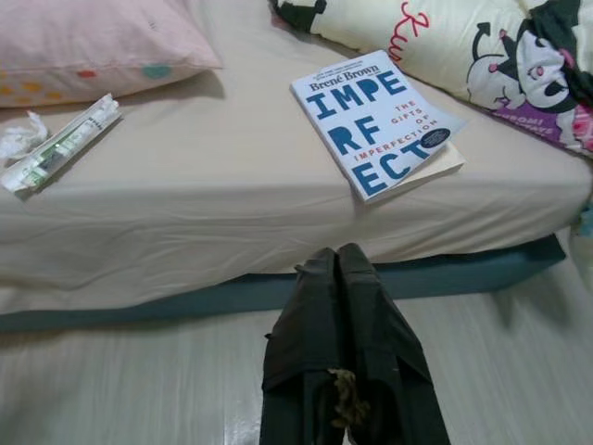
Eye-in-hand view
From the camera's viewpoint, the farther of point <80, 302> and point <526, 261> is point <526, 261>.
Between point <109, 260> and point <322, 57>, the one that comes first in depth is point <109, 260>.
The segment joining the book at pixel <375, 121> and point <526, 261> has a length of 52.0cm.
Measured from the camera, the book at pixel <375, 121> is 52.7cm away.
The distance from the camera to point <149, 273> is 54.9cm.
